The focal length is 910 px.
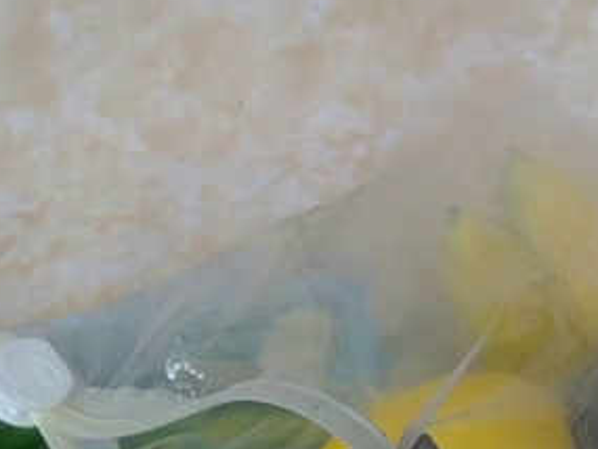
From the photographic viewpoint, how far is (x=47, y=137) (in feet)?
1.656

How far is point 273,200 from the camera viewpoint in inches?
17.18

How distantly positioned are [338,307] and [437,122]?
0.096 meters

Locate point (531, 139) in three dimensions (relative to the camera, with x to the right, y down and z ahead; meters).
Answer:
(0.103, -0.037, 0.393)

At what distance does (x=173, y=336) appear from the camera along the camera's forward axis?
0.414 m

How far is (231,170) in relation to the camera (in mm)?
451

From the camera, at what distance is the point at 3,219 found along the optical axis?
1.638ft

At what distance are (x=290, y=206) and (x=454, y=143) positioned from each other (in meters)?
0.082

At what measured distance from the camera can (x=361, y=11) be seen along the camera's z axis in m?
0.451

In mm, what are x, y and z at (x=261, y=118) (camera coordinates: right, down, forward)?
(-16, -50, 455)

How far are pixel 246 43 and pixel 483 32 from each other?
0.398 feet

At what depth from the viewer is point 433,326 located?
371 millimetres

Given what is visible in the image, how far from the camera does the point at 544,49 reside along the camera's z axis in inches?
15.97

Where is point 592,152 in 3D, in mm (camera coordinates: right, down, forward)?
(125, -31, 378)

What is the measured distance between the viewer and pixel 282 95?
0.454 m
